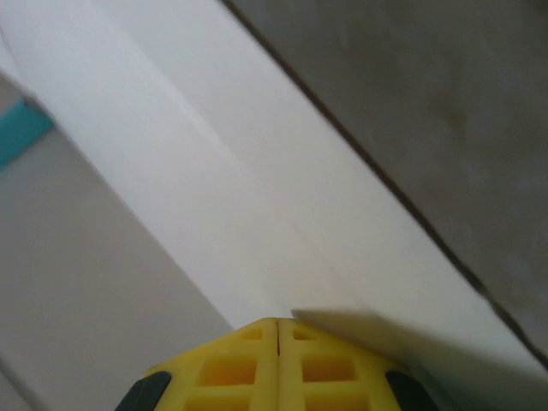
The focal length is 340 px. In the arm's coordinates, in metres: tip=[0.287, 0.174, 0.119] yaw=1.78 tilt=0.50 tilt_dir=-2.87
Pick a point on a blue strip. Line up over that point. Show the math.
Blue strip: pixel (23, 124)
Going straight down, the gripper lands at: (280, 277)
Error right in the image ≈ -0.150 m
Error up in the image ≈ 0.090 m
Image right, in the arm's axes = (cos(yaw), sin(yaw)) = (cos(1.78), sin(1.78)) = (-0.208, 0.978)
Image up, in the arm's axes = (-sin(yaw), cos(yaw)) = (-0.978, -0.208)
Move = error right × image right + error up × image up = -0.150 × (-0.208, 0.978) + 0.090 × (-0.978, -0.208) = (-0.057, -0.165) m
Goal = tip + move = (0.287, 0.174) + (-0.057, -0.165) = (0.230, 0.009) m
Distance to move = √((-0.057)² + (-0.165)²) = 0.175 m
Lined up to begin with (within 0.02 m)? 0.175 ≥ 0.02, so no
